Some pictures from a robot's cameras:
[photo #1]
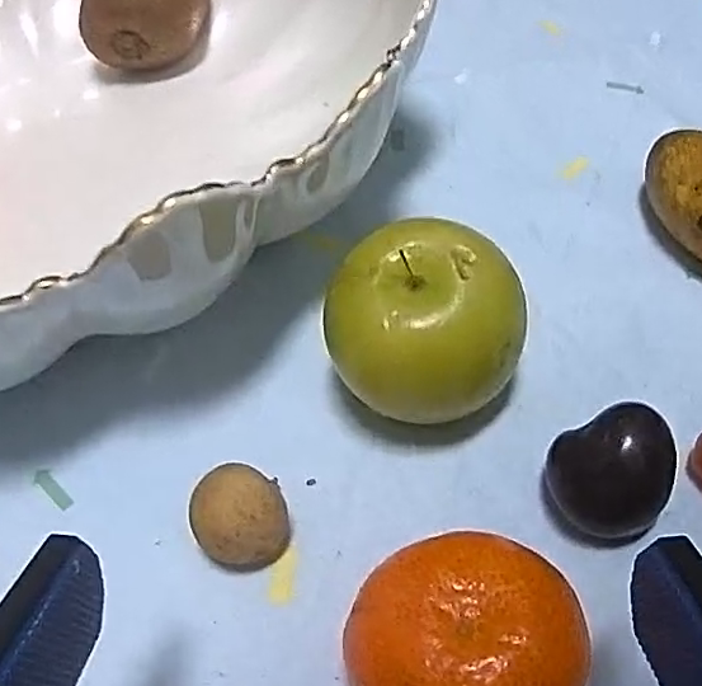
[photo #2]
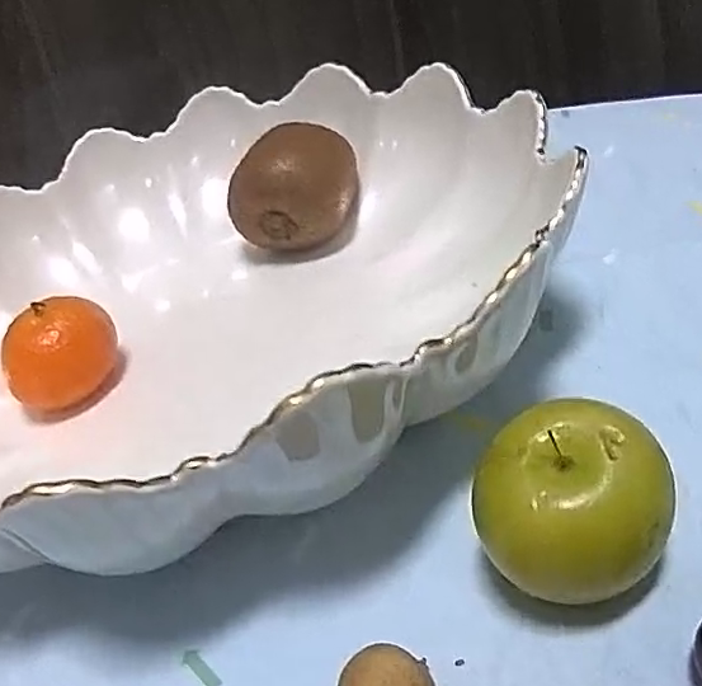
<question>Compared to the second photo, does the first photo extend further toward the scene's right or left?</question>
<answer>right</answer>
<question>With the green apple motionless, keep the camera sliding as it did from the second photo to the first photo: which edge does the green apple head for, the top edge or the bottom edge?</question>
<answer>the top edge</answer>
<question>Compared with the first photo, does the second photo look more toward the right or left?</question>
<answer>left</answer>
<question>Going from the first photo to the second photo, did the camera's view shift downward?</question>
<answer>no</answer>
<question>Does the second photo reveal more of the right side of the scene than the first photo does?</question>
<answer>no</answer>
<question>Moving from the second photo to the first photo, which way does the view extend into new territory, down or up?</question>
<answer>down</answer>
